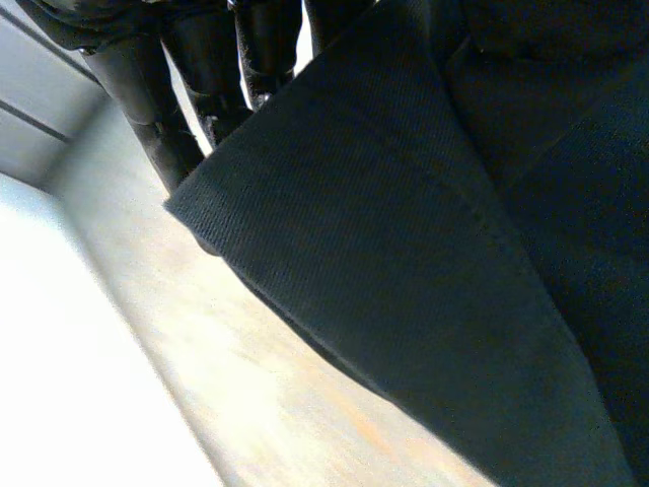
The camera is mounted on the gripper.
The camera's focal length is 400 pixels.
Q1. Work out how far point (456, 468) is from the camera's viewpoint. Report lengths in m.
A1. 0.509 meters

